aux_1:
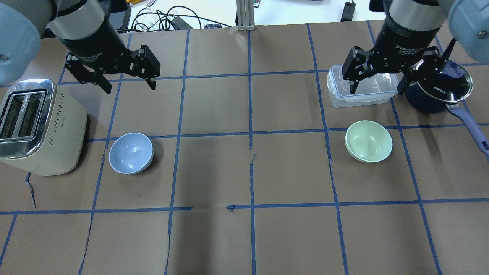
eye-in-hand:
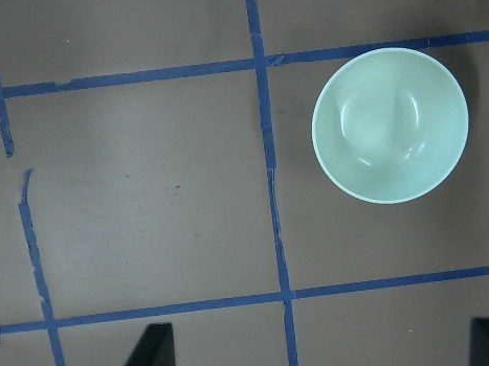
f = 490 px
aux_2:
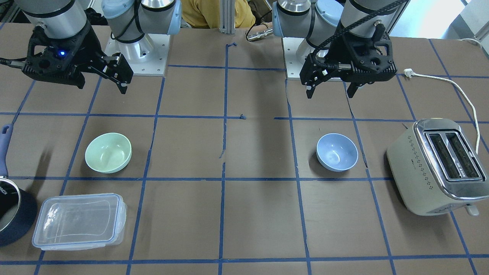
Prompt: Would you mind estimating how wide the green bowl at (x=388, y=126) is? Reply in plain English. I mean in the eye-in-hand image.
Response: That'd be about 13.5 centimetres.

